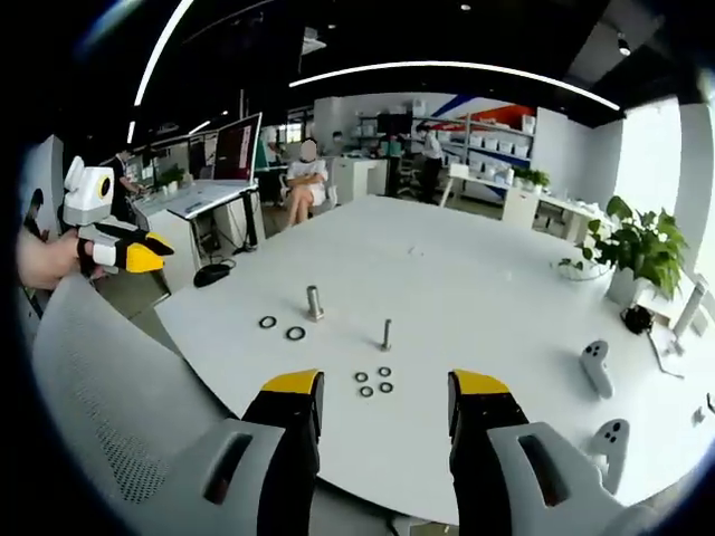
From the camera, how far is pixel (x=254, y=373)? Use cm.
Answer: 28.9
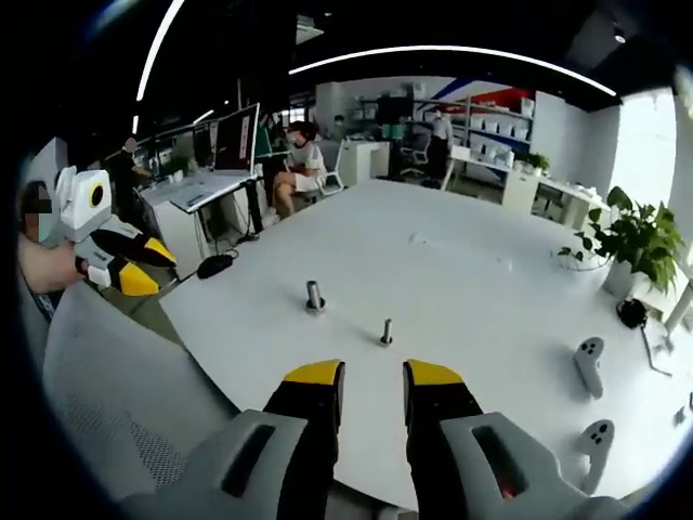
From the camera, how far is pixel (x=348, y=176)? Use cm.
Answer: 349.8
